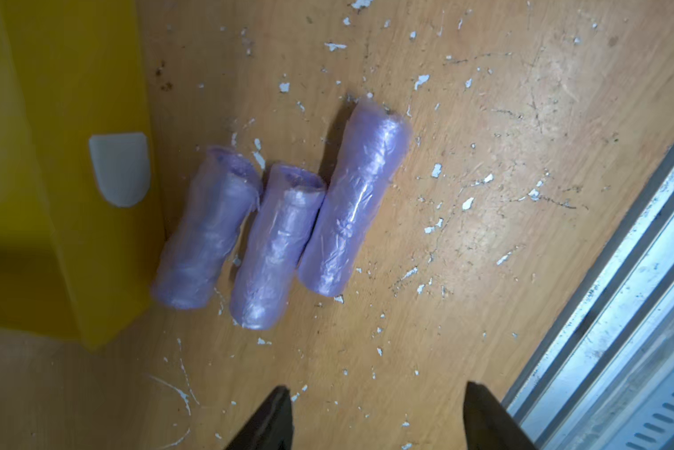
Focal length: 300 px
How wide must the gripper open to fit around the lavender roll @ (281, 231)? A rough figure will do.
Answer: Around 0.03 m, I'd say.
How wide must the gripper open to fit around the purple roll @ (376, 138)? A rough figure will do.
Answer: Around 0.03 m, I'd say.
Can u tell how long the lavender roll @ (281, 231) is
A rough figure will do.
Answer: Maybe 0.10 m.
Estimate the physical length of the purple roll @ (376, 138) from the picture. A rough figure will do.
Answer: 0.10 m, roughly.
